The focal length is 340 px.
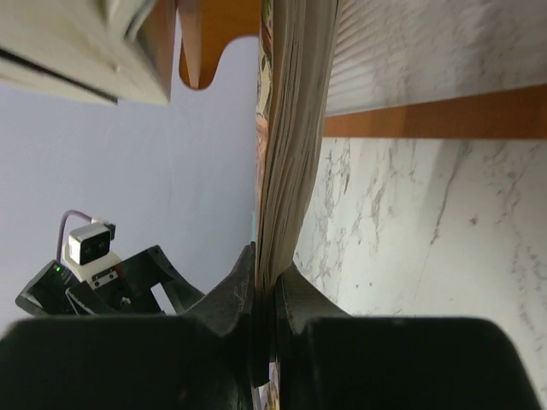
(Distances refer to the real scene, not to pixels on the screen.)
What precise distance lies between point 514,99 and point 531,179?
0.037 meters

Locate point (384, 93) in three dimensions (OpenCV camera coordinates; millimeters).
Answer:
(92, -92, 272)

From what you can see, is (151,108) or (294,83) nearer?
(294,83)

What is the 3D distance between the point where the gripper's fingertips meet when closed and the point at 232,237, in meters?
0.717

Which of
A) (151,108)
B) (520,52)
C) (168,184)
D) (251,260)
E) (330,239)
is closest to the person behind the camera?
(251,260)

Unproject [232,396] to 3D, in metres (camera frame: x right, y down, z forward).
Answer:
(-0.007, 0.036, 0.063)

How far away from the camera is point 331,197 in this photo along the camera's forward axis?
364 millimetres

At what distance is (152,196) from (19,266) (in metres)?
0.353

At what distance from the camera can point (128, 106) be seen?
72.2 cm

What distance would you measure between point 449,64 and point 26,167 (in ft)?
2.701

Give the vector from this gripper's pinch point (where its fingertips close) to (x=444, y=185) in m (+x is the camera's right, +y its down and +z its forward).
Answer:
(0.104, -0.033, 0.047)

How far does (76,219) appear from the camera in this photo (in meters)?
0.769

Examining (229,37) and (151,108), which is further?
(151,108)

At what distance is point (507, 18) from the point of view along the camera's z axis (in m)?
0.163

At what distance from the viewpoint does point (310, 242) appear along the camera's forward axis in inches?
16.24

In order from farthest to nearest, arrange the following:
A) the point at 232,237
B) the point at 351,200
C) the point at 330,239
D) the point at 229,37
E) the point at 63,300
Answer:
the point at 232,237, the point at 63,300, the point at 229,37, the point at 330,239, the point at 351,200

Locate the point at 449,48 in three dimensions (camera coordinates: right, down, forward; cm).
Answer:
(10.8, -9.6, 20.1)

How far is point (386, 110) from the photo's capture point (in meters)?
0.221

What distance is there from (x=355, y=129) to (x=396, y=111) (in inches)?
2.34

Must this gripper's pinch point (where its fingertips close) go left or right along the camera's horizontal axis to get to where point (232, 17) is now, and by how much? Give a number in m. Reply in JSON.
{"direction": "left", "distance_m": 0.043}

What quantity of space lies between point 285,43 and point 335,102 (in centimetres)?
31.3

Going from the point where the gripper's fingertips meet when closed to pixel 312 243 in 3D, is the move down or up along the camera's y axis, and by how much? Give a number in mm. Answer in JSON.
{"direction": "down", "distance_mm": 25}

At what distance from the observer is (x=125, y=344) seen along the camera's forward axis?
3.2 cm

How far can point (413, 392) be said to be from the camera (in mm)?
29

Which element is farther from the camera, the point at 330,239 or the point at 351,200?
the point at 330,239

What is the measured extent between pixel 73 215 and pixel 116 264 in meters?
0.429

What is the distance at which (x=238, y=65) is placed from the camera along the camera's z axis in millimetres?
738
